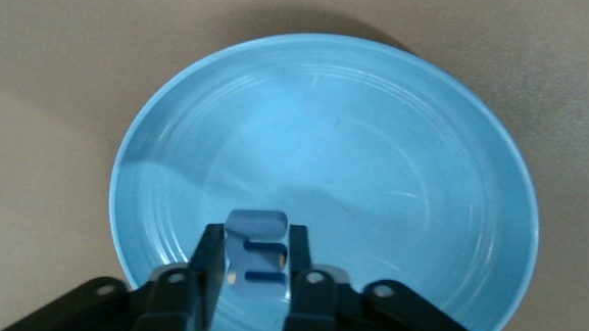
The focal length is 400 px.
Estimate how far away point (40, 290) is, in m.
0.255
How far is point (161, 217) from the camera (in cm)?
21.0
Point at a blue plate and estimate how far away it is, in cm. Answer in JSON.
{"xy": [341, 133], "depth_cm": 18.9}
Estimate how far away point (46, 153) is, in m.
0.219
